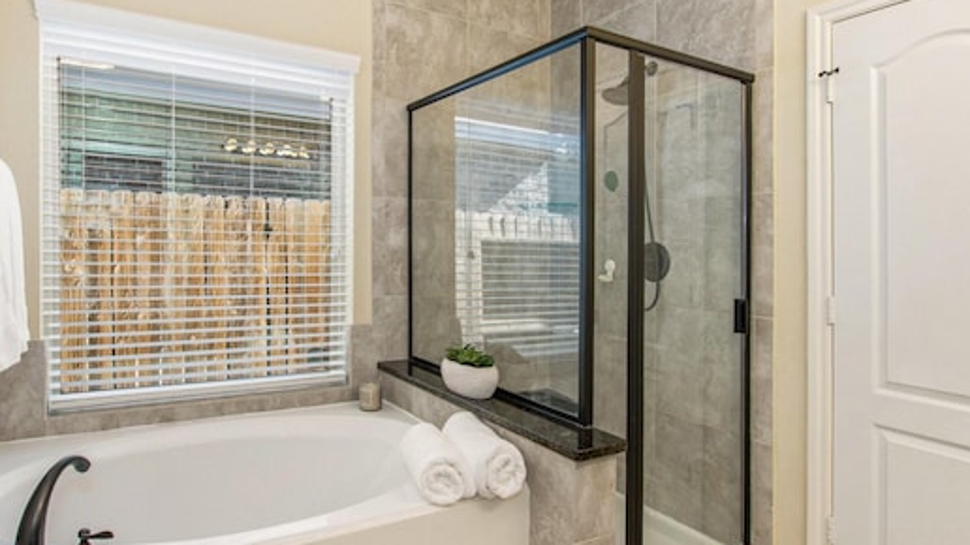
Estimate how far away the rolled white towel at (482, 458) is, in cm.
171.9
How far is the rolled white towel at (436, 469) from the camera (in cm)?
170.4
